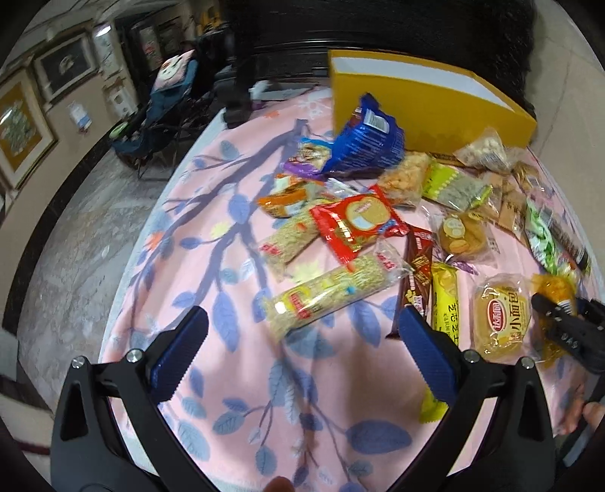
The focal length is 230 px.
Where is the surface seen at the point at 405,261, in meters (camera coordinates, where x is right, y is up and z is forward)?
(0.096, -0.019, 0.201)

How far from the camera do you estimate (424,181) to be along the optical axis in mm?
231

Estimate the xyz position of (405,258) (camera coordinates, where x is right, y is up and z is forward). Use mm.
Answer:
(97, -17, 203)

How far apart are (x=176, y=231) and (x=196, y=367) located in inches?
5.78

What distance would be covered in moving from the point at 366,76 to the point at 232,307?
280mm

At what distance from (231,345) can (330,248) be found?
129mm

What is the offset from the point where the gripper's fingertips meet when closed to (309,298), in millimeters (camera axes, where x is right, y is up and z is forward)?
(6, -9, 42)

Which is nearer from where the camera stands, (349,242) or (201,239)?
(349,242)

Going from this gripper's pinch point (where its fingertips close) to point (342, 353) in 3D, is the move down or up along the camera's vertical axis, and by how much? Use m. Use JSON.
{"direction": "down", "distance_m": 0.055}

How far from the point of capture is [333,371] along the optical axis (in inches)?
6.28

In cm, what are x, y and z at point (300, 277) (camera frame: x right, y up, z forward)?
(-0.2, -3.4, 21.1)

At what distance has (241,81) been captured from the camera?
35.1cm

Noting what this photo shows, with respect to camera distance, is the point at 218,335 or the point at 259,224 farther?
the point at 259,224

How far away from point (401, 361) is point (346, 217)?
0.135 metres

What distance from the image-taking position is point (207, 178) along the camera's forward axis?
303 millimetres

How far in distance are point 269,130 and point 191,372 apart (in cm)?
36.5

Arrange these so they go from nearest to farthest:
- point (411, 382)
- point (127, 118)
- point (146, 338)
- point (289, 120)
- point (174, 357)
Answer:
point (174, 357), point (411, 382), point (146, 338), point (289, 120), point (127, 118)

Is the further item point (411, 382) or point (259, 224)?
point (259, 224)

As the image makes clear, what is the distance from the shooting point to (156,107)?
1.463m

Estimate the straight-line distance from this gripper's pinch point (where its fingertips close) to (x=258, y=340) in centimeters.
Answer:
7.7

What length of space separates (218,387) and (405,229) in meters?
0.228

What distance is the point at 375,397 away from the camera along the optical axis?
0.143 meters

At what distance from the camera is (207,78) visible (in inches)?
62.71

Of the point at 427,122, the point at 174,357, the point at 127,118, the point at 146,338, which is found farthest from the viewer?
the point at 127,118

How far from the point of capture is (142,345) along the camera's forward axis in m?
0.174

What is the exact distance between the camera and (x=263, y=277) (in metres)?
0.214

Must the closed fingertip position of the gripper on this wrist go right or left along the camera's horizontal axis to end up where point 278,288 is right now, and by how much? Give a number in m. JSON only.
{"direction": "left", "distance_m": 0.021}
